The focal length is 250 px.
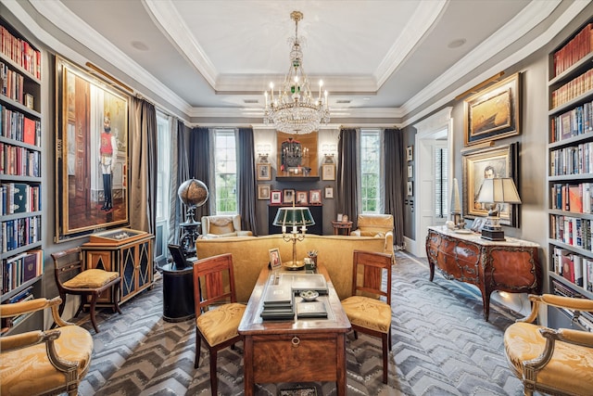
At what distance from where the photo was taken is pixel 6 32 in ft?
7.16

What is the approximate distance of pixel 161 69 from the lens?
13.4ft

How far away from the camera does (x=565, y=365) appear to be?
1478 mm

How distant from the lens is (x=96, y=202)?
10.9 ft

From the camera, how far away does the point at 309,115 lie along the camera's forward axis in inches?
135

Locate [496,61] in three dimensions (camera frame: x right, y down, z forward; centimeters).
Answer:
(275, -188, 339)

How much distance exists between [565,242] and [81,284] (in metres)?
5.07

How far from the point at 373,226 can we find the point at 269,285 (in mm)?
4055

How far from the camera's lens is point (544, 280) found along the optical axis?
2732 millimetres

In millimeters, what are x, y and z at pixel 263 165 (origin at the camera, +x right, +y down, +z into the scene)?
(-848, -836, 6336)

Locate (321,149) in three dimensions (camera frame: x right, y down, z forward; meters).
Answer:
(0.66, -1.26, 6.41)

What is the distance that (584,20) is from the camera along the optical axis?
87.0 inches

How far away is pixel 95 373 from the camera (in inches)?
83.9

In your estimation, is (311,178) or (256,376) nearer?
(256,376)

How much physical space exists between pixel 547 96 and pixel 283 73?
3958 mm

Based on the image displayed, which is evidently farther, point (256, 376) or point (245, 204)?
point (245, 204)

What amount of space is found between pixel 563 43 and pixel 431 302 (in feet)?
10.7

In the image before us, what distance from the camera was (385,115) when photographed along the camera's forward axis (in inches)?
248

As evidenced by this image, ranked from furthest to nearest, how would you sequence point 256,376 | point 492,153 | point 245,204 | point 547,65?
point 245,204, point 492,153, point 547,65, point 256,376

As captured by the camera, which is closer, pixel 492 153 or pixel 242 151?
pixel 492 153

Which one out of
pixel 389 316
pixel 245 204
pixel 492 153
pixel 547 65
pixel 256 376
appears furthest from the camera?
pixel 245 204

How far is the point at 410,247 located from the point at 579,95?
13.9 ft

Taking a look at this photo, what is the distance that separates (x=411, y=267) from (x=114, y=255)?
4.96m
